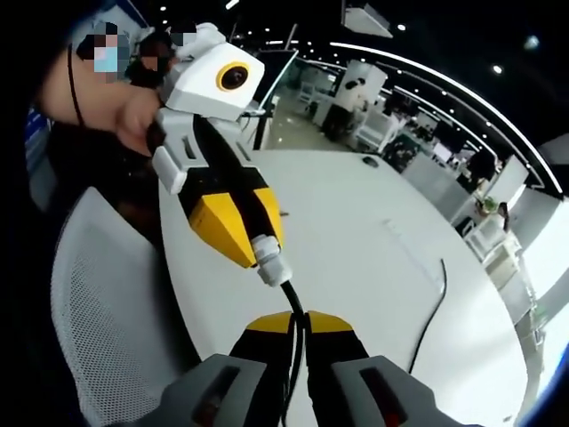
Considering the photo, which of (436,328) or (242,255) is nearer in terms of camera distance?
(242,255)

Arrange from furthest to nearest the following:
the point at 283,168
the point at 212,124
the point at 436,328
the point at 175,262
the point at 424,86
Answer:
the point at 424,86
the point at 283,168
the point at 436,328
the point at 175,262
the point at 212,124

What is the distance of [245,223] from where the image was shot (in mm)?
119

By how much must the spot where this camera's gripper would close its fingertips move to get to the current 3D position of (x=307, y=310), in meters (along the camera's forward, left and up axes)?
(0.170, -0.020, -0.090)

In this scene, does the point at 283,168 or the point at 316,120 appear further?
the point at 316,120

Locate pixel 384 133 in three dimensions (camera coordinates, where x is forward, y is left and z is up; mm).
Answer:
(2267, -1315, 1250)

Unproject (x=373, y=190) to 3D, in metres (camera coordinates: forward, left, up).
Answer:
(0.696, -0.323, 0.120)

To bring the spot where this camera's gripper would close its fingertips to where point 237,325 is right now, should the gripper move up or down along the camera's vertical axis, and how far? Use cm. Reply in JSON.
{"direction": "down", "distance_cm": 9.6}

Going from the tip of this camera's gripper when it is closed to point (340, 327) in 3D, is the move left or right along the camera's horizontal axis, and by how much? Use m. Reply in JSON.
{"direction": "right", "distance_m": 0.020}

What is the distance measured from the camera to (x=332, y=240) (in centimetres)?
43.2

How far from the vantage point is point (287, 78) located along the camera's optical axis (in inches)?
159.62

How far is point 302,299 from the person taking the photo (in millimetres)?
309

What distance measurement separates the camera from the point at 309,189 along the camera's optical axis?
558mm

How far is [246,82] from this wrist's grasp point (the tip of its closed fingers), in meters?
0.186

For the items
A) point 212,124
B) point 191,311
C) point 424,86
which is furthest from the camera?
point 424,86

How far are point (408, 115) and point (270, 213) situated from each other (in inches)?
152.07

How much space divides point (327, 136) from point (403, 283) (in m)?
3.503

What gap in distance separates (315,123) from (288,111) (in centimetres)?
72.0

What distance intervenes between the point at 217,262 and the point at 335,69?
5800mm

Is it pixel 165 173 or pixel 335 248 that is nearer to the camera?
pixel 165 173

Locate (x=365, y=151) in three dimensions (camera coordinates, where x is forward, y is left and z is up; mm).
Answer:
(2738, -1178, 1119)

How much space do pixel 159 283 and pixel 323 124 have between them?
387.6cm

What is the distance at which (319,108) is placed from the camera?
11.856 ft

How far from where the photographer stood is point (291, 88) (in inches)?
165.90

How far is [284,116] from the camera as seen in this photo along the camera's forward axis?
3572 mm

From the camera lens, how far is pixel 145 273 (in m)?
0.245

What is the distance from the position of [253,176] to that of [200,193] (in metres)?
0.051
